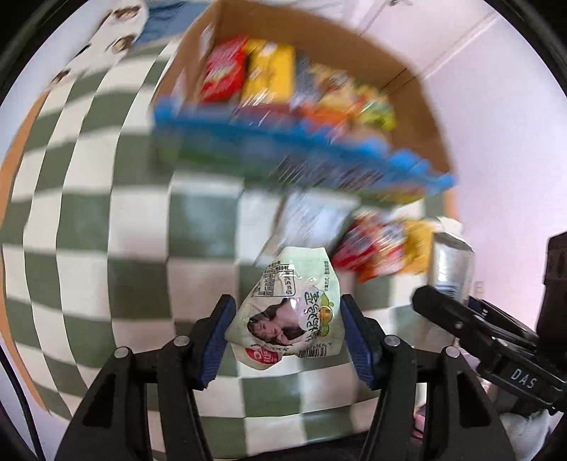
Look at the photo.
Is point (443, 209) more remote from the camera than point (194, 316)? Yes
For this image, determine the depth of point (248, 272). 22.7 centimetres
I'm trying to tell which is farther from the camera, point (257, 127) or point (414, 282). Point (414, 282)
